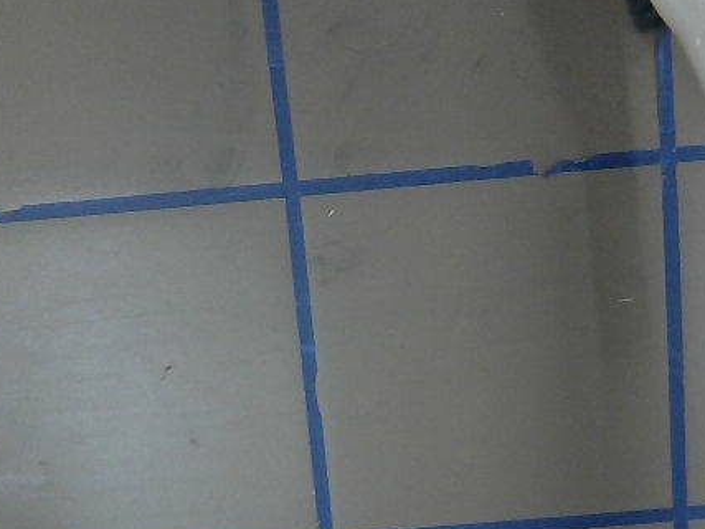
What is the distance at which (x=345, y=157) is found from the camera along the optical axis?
487 millimetres

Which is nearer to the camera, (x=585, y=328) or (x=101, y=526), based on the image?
(x=585, y=328)

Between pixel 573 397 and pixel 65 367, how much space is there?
33.8cm

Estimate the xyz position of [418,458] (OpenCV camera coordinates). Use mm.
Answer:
(44, 131, 510)

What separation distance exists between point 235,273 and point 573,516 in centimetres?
28.0

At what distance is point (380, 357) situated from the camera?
50.3cm

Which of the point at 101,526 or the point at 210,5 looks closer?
the point at 210,5

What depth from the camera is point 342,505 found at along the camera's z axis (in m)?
0.516

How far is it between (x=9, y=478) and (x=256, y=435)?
0.173 m

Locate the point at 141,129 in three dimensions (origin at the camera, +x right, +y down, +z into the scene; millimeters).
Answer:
(-134, -85, 491)

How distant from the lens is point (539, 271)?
1.609ft

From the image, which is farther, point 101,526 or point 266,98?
point 101,526

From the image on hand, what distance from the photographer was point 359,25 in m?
0.476

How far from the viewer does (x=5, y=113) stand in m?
0.493

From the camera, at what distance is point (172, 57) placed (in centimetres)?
48.4

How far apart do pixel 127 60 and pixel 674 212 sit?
0.359m

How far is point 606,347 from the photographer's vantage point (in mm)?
494

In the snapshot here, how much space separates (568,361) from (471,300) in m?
0.077

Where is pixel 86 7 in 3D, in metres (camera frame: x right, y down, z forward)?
(-0.165, -0.159, 0.483)

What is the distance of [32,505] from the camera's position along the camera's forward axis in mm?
527

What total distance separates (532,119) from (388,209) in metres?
0.106
